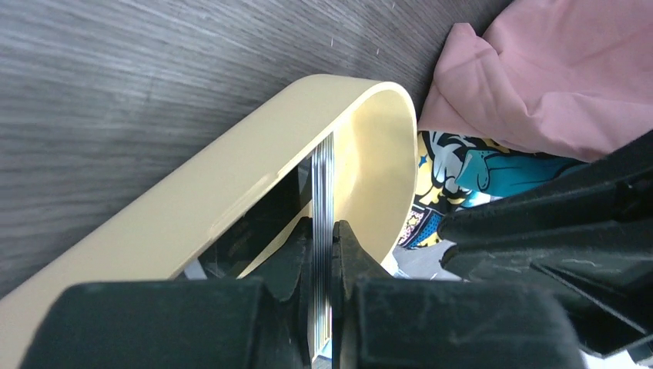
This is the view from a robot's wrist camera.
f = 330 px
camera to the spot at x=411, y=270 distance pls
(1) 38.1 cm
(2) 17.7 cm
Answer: (1)
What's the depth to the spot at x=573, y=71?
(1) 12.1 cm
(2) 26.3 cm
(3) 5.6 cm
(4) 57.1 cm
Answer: (2)
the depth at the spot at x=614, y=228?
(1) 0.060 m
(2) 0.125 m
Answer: (2)
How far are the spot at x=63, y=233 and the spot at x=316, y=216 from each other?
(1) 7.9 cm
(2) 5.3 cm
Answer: (1)
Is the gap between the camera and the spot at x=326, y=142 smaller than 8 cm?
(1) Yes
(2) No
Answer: (2)
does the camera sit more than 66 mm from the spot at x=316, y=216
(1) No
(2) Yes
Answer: (2)
